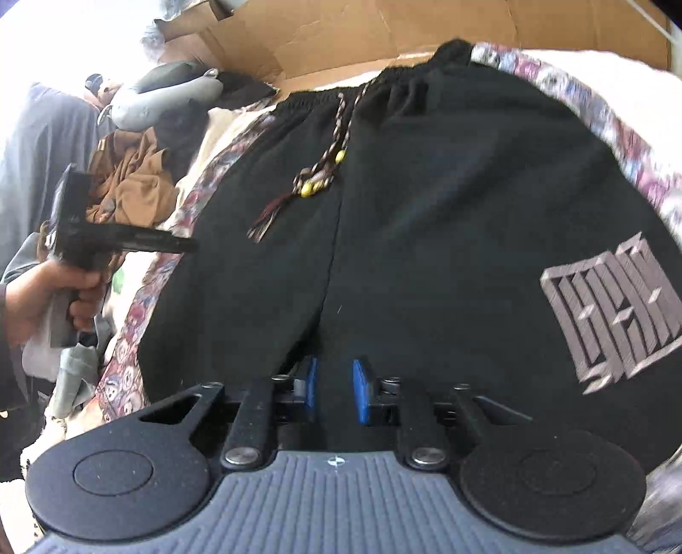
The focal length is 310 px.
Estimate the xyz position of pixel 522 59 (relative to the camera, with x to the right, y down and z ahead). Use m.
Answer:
(0.184, -0.224, 0.213)

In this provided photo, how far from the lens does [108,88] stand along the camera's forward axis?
50.7 cm

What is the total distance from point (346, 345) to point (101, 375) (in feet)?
1.357

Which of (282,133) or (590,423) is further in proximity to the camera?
(282,133)

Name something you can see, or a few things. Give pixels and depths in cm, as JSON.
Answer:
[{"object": "pillow", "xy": [166, 98], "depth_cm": 47.1}]

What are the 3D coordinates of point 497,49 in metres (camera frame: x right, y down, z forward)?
(0.168, -0.250, 0.232)

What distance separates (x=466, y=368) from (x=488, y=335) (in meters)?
0.023

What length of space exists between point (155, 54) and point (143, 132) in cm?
27.8

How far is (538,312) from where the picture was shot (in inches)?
6.01

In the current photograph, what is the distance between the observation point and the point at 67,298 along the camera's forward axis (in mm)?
229

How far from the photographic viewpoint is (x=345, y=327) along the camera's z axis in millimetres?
207

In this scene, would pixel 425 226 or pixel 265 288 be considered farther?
pixel 265 288

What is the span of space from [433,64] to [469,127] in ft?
0.395

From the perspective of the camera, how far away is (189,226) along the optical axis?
1.286ft

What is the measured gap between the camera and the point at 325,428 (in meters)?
0.180

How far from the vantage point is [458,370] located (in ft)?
0.529

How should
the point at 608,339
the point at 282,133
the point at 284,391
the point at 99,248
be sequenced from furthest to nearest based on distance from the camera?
the point at 282,133, the point at 99,248, the point at 608,339, the point at 284,391

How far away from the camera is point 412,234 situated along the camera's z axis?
21.6cm
